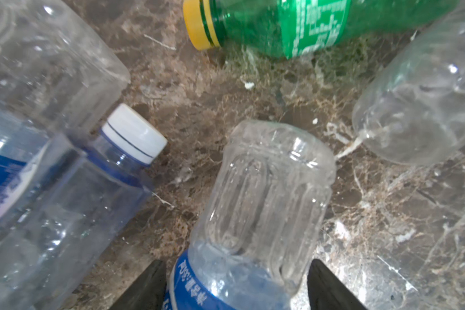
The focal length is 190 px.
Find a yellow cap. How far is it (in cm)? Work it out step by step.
Position in the image: (196, 8)
Endpoints: (186, 25), (212, 19)
Span in pixels = sqrt((212 - 186)**2 + (25 - 19)**2) = 27 px
Actual span ~ 1.8 cm
Depth = focal length * actual span / span in pixels = 190 * 1.8 / 27 = 12.7 cm
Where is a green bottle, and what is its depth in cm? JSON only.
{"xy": [288, 26], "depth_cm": 10.8}
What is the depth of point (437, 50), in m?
0.10
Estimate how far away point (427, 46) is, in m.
0.11
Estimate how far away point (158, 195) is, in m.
0.14
